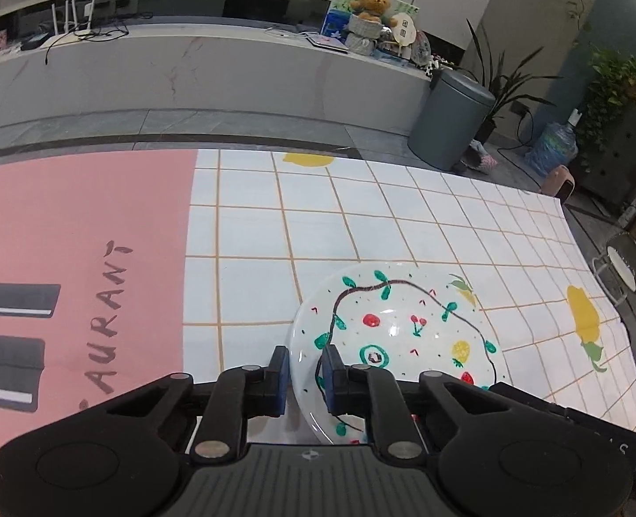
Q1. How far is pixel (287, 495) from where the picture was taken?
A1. 0.046 m

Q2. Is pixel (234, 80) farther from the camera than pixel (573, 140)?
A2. no

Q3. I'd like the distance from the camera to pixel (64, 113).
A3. 0.897 m

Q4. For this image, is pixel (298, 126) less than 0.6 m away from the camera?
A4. no

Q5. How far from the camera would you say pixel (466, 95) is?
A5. 1.038 m

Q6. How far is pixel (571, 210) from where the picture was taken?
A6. 1.651 m

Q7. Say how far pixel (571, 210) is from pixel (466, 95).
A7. 1.279 m

